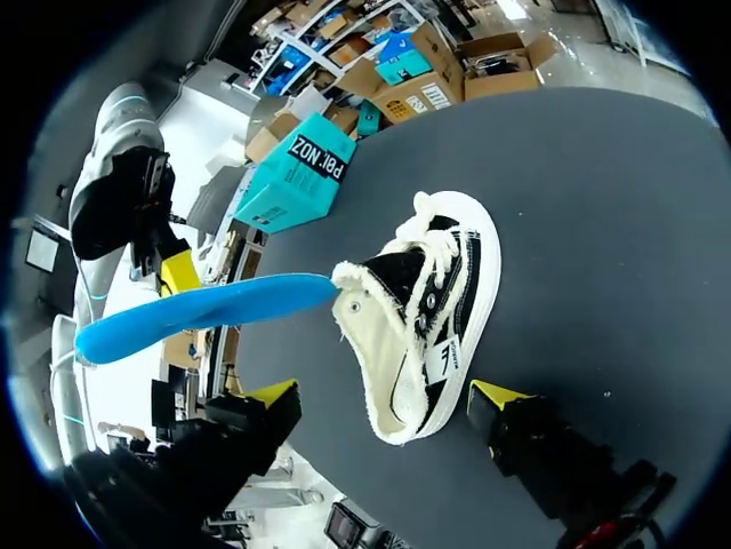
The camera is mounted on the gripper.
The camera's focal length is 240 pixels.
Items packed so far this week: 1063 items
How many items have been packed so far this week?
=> 1063 items have been packed so far this week.
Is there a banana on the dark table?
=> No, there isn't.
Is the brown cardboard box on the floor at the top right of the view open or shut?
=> Open.
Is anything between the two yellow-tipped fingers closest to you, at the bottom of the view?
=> No, they aren't gripping anything.
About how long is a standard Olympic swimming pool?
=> An Olympic swimming pool is 50 metres long.
The shoebox at pixel (304, 167) — depth?
=> Its depth is about 0.429 meters.
does the shoe at pixel (428, 313) exceed 0.12 meters in distance from the camera
=> Yes
